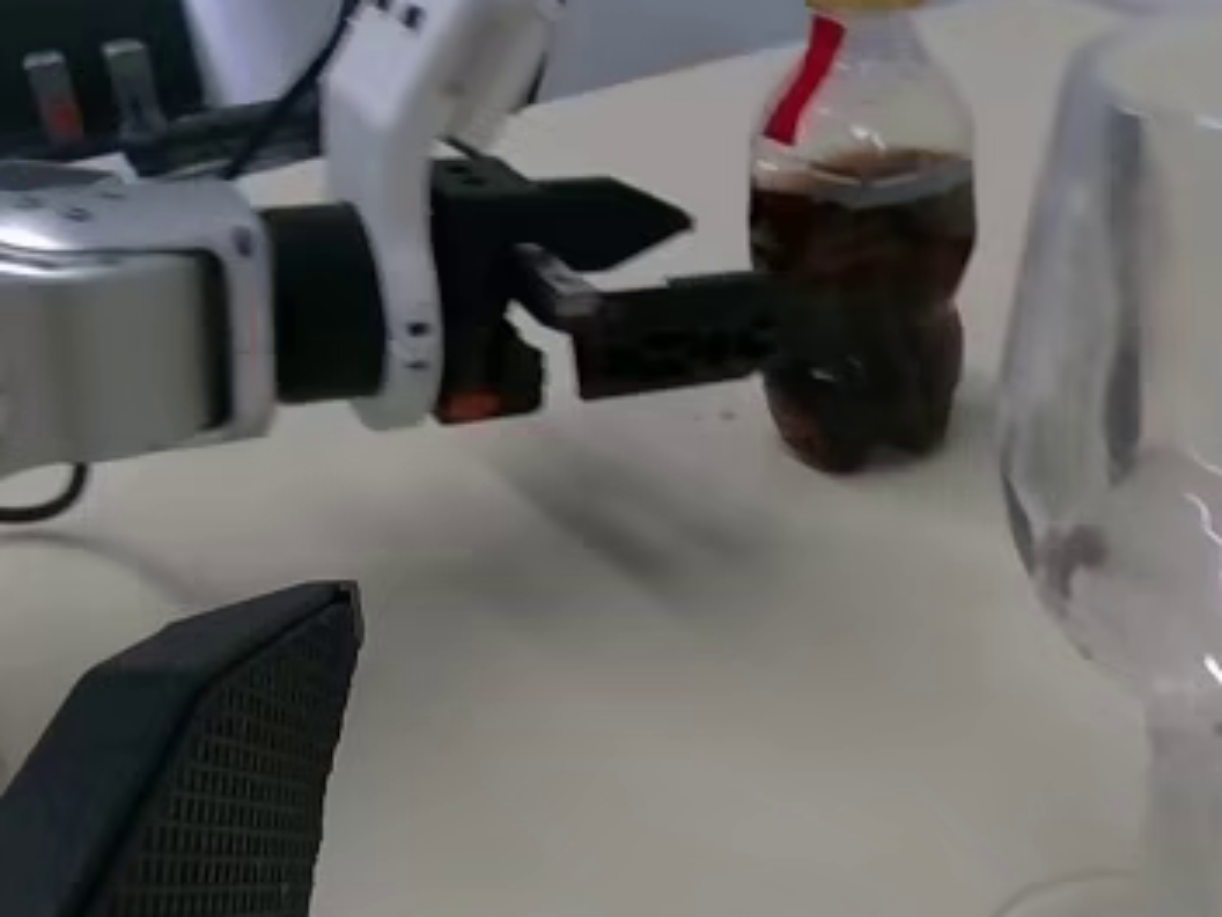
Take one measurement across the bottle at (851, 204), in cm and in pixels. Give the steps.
Actual span ≈ 6.3 cm
Endpoints: (751, 204), (973, 204)
Span in the image = 973 - 751 = 222 px
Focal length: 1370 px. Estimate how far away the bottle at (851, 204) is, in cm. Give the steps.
Distance from the camera = focal length * actual span / span in the image = 1370 * 6.3 / 222 = 38.9 cm
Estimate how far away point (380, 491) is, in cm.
41.1
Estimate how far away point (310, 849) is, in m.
0.091
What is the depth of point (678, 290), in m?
0.354
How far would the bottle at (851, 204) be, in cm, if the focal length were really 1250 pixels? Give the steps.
Distance from the camera = focal length * actual span / span in the image = 1250 * 6.3 / 222 = 35.5 cm
